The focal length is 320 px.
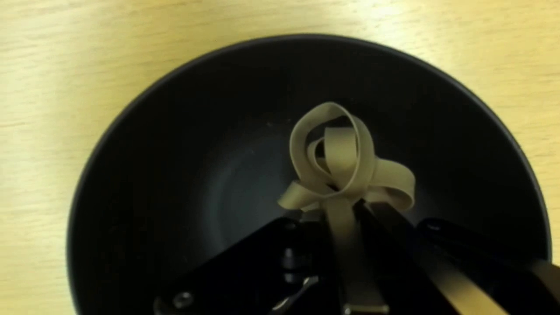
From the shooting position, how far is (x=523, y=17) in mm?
155

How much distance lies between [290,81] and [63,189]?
0.475ft

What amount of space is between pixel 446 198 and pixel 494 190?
0.022m

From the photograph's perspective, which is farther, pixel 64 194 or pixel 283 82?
pixel 64 194

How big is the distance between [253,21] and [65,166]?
132 mm

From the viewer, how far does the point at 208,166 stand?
0.557 ft

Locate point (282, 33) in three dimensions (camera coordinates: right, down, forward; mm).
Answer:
(0, -63, 161)

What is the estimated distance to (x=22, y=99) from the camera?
0.571 ft

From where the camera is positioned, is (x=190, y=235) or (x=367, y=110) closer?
(x=367, y=110)

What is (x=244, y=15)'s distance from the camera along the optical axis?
0.160 metres

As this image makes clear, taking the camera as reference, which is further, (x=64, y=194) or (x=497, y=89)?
(x=64, y=194)

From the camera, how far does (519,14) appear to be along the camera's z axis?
6.09 inches

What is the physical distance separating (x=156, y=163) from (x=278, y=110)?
6.5 centimetres

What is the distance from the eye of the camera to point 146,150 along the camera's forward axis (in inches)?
5.99

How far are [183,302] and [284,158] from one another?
0.101 m

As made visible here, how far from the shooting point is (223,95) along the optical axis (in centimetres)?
14.6

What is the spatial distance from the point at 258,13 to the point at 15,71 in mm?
133

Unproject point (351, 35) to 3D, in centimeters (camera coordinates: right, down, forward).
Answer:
(3.5, -6.2, 16.0)

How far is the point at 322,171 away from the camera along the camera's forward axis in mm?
161

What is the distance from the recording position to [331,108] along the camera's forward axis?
15.7 centimetres

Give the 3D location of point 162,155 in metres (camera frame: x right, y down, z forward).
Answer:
(-0.059, -0.002, 0.158)
